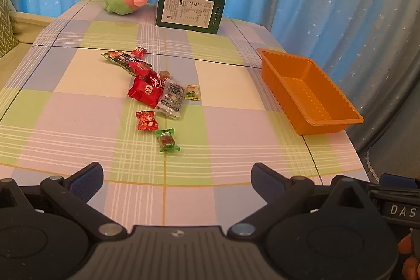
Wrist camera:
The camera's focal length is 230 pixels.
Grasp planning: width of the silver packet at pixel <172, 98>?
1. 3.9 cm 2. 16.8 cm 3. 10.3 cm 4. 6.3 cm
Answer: 1.
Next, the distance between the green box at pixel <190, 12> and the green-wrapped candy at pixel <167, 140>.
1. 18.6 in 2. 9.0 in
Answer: 1.
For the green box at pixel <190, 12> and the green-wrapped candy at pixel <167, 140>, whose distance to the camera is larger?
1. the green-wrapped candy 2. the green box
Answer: 2.
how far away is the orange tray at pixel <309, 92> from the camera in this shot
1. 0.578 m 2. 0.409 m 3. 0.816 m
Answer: 1.
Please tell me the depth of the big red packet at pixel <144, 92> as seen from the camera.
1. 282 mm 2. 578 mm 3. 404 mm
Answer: 3.
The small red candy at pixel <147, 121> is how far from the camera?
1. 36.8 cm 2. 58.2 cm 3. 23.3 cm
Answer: 1.
